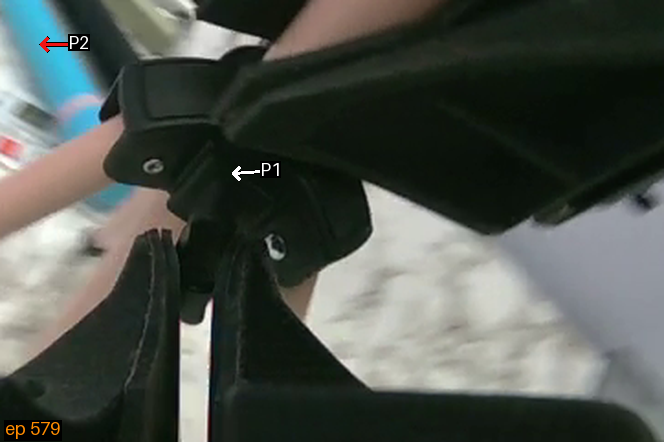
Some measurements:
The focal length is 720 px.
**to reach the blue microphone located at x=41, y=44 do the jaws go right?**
Nope

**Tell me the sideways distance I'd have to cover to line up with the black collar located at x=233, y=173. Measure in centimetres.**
Right: 0.6 cm

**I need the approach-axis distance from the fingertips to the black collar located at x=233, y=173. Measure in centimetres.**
~1.1 cm

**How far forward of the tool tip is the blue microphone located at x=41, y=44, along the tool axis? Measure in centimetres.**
~31.9 cm

